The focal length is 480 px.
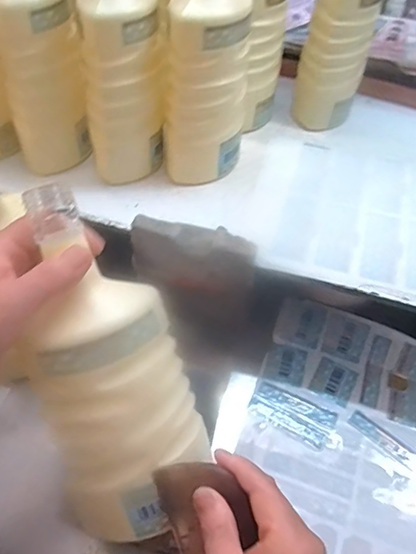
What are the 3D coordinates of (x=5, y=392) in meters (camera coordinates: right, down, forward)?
(-0.211, 0.121, 0.498)

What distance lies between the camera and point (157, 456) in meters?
0.329

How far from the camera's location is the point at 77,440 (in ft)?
1.039

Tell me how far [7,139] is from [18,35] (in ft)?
0.454

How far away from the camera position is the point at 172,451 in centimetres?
33.4

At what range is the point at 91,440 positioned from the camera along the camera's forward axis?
1.040ft

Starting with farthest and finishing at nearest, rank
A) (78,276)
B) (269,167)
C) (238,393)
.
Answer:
(269,167) > (238,393) > (78,276)

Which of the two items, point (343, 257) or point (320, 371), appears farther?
point (320, 371)

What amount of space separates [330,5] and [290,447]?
18.18 inches

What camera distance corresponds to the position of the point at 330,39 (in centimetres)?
53.2

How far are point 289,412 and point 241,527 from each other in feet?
0.662

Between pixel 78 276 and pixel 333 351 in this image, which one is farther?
pixel 333 351

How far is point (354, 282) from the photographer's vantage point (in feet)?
1.488

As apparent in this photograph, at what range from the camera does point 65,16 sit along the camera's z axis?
0.447 m

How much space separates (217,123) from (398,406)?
352mm

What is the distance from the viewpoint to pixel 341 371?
533 mm

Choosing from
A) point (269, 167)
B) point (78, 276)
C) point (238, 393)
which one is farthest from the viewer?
point (269, 167)

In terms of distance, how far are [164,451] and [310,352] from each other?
26.5 centimetres

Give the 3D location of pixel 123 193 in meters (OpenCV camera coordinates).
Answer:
(-0.091, -0.091, 0.525)

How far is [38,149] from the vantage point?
0.518 metres

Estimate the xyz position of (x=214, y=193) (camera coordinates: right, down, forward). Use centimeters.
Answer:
(0.7, -9.2, 53.3)

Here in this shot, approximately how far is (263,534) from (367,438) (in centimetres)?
22.4
